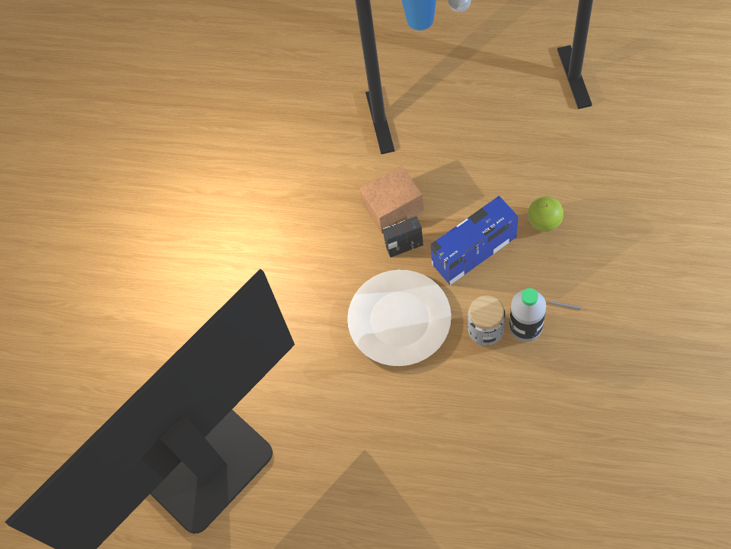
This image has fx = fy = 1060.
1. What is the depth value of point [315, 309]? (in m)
2.14 m
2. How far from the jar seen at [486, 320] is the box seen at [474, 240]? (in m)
0.17 m
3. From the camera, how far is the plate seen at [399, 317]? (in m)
2.11 m
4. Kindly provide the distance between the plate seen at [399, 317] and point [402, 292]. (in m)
0.05 m
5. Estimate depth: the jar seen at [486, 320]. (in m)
1.99 m
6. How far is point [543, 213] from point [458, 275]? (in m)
0.21 m
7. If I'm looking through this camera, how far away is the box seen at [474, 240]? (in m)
2.06 m
